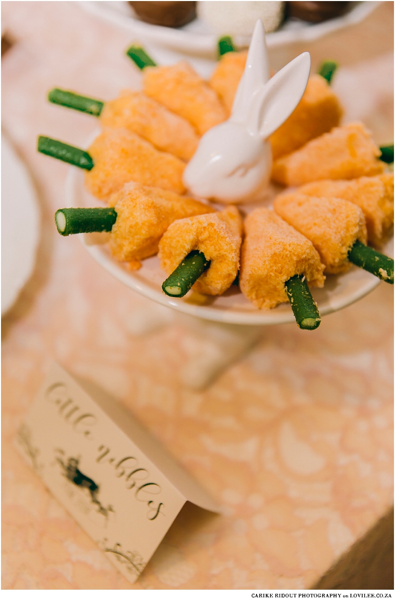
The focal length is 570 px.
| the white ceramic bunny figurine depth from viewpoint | 254 mm. |
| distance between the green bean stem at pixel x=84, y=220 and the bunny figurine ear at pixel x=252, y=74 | 96 mm. |
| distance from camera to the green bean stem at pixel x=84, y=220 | 236 mm. |
